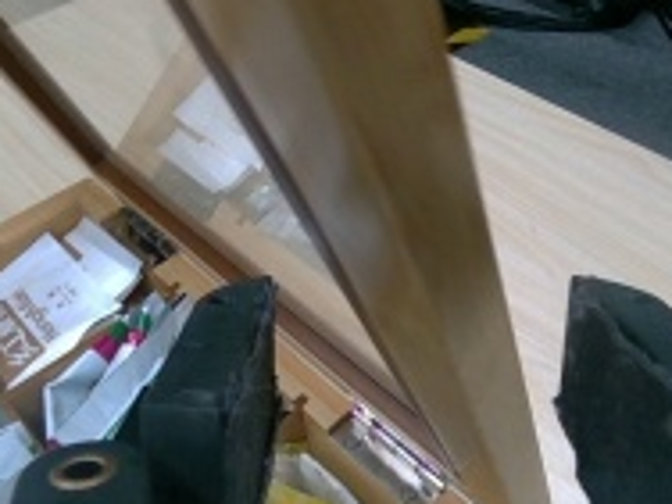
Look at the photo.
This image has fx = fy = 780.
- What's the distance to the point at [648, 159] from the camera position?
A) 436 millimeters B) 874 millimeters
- A)
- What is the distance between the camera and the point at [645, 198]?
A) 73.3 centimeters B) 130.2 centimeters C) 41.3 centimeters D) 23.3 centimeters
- C)
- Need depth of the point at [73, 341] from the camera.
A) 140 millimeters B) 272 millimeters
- B)
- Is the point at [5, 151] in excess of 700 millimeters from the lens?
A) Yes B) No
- B)
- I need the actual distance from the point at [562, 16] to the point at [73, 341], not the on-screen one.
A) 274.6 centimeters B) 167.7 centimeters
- B)
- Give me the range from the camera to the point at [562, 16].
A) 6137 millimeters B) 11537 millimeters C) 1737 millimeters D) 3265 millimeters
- C)
